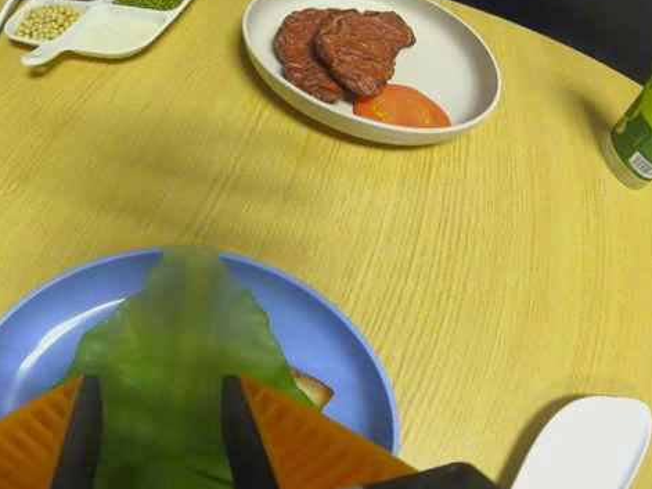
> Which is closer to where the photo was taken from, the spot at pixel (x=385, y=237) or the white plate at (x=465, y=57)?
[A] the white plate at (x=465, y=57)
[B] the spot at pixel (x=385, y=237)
[B]
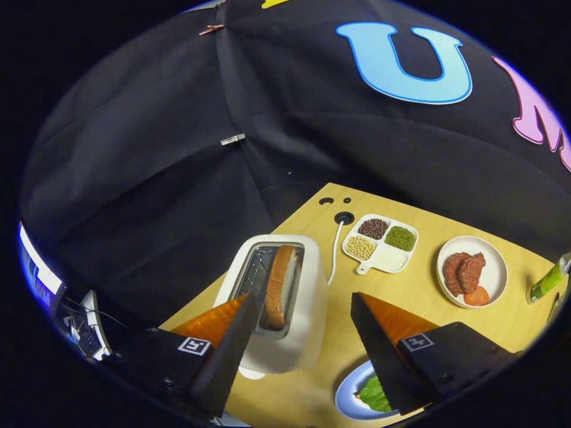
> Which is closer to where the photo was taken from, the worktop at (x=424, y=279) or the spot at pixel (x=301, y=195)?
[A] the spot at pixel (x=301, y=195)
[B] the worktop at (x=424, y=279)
[B]
